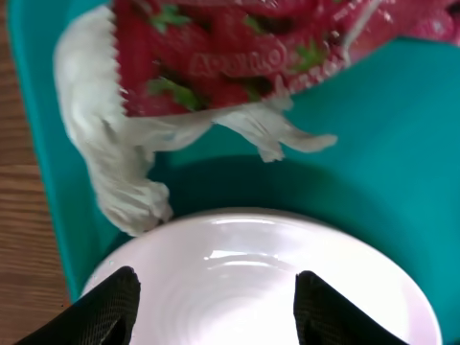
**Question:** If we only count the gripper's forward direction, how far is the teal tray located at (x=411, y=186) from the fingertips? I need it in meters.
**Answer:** about 0.052 meters

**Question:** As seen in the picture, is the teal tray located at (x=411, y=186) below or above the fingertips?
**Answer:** above

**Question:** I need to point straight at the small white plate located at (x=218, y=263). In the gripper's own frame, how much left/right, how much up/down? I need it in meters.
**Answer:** right: 0.001 meters, then down: 0.037 meters

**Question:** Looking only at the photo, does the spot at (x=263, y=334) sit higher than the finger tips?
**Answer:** no

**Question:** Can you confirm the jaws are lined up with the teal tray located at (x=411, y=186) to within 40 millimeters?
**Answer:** no

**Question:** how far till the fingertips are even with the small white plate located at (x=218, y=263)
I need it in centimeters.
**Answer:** about 5.0 centimeters

